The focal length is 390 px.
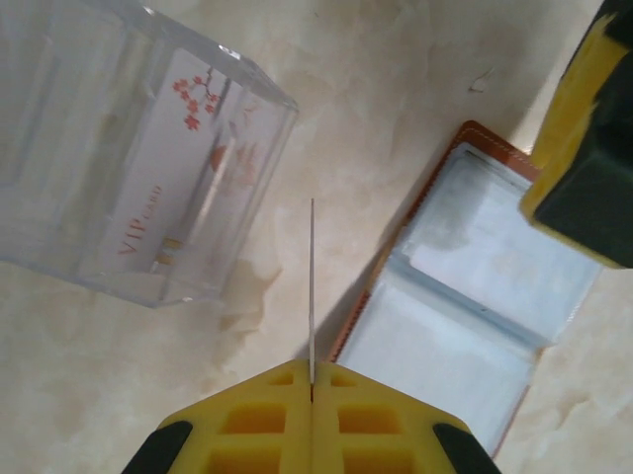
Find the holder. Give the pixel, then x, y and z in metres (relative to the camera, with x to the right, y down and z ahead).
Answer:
(465, 295), at (0.077, 0.028, 0.192)

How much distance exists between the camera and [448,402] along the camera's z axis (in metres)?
0.196

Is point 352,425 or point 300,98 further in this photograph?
point 300,98

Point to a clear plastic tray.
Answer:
(60, 226)

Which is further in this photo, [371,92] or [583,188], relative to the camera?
[371,92]

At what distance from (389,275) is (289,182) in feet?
0.221

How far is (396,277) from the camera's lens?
0.190 m

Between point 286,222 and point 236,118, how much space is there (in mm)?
56

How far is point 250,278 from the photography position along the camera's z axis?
20.1cm

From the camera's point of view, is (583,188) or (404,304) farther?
(404,304)

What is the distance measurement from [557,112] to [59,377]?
26.3 cm

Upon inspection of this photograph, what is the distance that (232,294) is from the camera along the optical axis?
201 millimetres

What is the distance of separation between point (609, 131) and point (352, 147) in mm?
114

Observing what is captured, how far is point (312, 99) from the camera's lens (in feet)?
0.624

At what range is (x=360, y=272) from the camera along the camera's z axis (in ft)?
0.665

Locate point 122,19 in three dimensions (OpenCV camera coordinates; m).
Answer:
(-0.089, -0.105, 0.182)

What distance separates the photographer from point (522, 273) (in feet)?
0.631

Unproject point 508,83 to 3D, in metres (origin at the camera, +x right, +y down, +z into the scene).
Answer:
(0.100, -0.079, 0.193)

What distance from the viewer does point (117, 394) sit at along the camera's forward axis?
0.206 m
